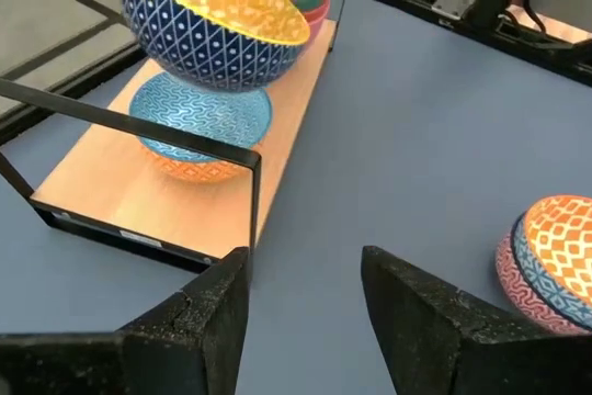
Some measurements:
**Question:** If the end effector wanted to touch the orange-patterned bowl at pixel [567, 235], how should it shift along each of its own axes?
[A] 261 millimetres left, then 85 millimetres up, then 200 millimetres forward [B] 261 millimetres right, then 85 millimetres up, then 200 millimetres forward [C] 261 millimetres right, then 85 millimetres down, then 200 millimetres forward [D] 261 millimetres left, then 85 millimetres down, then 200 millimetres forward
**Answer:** [C] 261 millimetres right, then 85 millimetres down, then 200 millimetres forward

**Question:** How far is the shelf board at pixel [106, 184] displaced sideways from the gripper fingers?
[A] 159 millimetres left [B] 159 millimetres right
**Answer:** [A] 159 millimetres left

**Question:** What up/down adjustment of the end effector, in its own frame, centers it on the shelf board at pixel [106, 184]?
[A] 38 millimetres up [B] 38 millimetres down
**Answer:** [B] 38 millimetres down

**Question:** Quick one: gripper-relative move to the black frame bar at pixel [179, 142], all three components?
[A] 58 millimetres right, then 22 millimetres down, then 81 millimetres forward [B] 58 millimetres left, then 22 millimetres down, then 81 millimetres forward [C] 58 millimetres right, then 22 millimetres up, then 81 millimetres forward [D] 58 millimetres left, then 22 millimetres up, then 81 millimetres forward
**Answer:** [D] 58 millimetres left, then 22 millimetres up, then 81 millimetres forward

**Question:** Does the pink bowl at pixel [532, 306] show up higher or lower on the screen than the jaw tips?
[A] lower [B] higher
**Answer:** [A] lower

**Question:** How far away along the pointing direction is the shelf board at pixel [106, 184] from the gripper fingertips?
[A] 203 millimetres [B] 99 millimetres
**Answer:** [A] 203 millimetres

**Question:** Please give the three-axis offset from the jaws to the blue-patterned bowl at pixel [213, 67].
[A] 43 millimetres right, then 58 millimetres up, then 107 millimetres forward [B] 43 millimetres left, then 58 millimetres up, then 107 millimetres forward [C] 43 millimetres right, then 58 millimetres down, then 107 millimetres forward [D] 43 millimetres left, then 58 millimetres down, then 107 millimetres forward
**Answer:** [B] 43 millimetres left, then 58 millimetres up, then 107 millimetres forward

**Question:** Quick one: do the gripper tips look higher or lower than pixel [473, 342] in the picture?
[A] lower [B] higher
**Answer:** [B] higher

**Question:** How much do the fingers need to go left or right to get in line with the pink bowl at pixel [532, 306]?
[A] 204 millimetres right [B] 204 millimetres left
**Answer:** [A] 204 millimetres right

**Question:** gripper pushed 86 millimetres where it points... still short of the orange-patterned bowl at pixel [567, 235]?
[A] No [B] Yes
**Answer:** [B] Yes

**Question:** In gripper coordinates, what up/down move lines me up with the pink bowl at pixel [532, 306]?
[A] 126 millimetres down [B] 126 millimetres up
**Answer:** [A] 126 millimetres down

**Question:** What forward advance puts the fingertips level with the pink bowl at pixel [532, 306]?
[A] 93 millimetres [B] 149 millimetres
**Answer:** [B] 149 millimetres

